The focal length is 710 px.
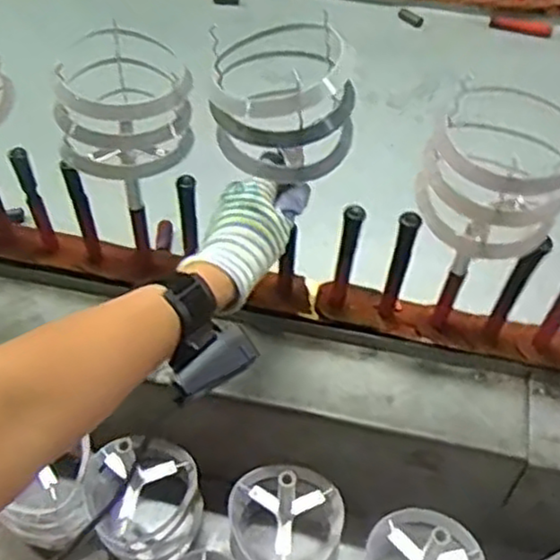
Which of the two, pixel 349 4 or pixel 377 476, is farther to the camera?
pixel 349 4

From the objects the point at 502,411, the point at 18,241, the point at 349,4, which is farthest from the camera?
the point at 349,4

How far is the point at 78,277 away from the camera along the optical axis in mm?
790

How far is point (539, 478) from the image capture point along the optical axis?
68.5 centimetres

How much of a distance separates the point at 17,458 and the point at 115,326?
0.11 m

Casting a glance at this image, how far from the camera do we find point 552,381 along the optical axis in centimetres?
71.3

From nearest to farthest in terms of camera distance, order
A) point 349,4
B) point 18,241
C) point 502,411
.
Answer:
point 502,411
point 18,241
point 349,4

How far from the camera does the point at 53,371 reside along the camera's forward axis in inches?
16.52

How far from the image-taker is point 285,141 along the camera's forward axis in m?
0.53

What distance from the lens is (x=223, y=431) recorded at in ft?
2.46

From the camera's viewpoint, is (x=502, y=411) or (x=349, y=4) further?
(x=349, y=4)

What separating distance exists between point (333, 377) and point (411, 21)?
688 mm

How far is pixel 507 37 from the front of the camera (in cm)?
112.3

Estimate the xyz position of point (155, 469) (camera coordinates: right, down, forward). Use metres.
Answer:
(-0.129, 0.195, 0.736)

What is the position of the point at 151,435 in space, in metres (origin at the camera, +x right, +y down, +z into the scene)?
(-0.132, 0.160, 0.736)

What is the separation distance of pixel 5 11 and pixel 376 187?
0.74m

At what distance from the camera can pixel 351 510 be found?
2.607 ft

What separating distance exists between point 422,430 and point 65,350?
386 mm

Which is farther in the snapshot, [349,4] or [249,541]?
[349,4]

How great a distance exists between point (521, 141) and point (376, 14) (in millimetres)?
660

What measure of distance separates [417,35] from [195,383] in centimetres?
80.6

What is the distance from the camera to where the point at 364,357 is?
0.74m

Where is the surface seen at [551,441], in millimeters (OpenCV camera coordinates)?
(256, 152, 679)
